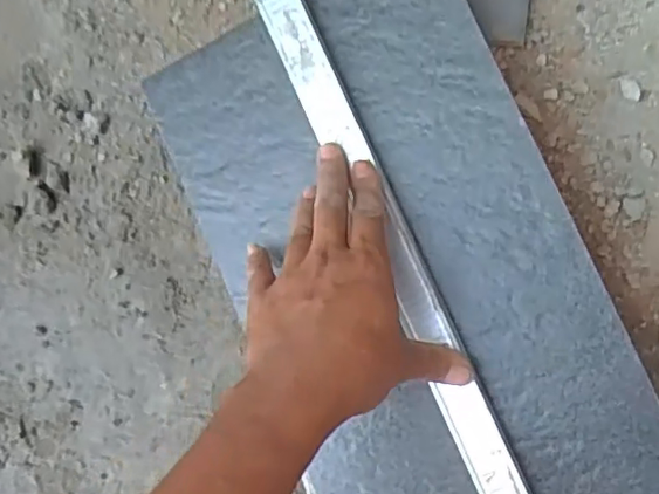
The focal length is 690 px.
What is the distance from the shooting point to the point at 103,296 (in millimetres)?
610

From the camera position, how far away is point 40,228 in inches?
24.88

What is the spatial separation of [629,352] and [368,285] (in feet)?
0.541

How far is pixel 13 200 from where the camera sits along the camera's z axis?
0.641 m

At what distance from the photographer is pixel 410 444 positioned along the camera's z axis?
1.376 feet

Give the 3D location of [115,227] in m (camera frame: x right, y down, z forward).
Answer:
(-0.178, -0.015, 0.611)

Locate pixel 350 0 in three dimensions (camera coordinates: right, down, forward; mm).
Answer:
(15, -156, 452)

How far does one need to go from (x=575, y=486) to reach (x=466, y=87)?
0.825ft

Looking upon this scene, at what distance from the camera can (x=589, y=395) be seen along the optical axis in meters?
0.389

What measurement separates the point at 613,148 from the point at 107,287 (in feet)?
1.392

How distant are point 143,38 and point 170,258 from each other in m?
0.184

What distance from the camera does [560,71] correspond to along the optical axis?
48.0cm

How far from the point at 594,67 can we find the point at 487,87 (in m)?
0.107

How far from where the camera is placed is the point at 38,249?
63.2cm

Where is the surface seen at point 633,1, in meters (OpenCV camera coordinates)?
(0.209, -0.168, 0.461)

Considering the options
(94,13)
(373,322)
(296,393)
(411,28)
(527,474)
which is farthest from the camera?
(94,13)

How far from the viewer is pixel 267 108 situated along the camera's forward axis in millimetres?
464

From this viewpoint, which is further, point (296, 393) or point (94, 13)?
point (94, 13)

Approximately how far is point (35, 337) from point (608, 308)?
18.93 inches

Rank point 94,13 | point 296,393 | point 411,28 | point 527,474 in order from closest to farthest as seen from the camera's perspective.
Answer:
point 296,393 → point 527,474 → point 411,28 → point 94,13

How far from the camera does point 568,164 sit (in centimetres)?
47.2

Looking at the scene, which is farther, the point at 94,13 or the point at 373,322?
the point at 94,13

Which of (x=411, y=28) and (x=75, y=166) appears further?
(x=75, y=166)
